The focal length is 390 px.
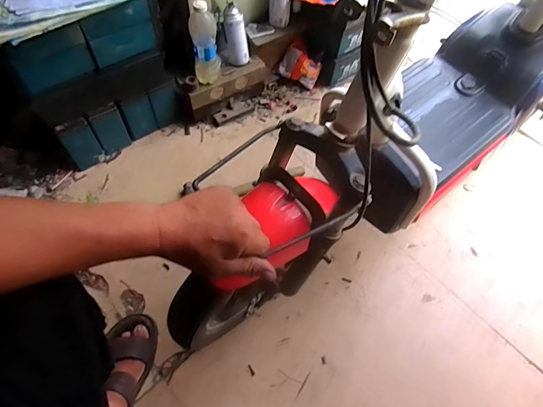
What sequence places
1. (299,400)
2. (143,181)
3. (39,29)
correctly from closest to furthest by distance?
(39,29)
(299,400)
(143,181)

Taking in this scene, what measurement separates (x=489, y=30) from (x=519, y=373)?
0.736 m

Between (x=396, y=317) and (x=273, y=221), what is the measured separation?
0.485 m

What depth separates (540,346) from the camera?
2.860 ft

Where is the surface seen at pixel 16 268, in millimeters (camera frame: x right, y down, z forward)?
(-213, 54, 326)

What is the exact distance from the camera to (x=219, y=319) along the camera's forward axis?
0.776m

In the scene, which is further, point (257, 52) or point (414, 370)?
point (257, 52)

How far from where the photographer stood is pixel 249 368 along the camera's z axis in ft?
2.680

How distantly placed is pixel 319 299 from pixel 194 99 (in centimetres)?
61.8

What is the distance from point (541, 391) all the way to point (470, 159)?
51.3cm

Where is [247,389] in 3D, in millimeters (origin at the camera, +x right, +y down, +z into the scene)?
(-49, 374, 800)

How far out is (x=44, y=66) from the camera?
769mm

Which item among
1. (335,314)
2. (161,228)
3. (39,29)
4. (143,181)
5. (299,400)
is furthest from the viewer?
(143,181)

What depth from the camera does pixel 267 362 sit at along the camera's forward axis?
0.827m

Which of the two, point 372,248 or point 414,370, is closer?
point 414,370

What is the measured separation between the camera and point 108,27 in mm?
790

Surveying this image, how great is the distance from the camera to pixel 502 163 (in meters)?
1.146

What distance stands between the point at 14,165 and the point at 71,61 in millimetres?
324

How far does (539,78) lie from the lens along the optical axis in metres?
0.772

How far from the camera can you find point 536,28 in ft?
2.535

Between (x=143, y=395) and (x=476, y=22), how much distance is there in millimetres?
1064

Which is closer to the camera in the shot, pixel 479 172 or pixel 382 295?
pixel 382 295

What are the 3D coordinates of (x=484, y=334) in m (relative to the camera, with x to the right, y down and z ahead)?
(0.473, 0.290, 0.876)
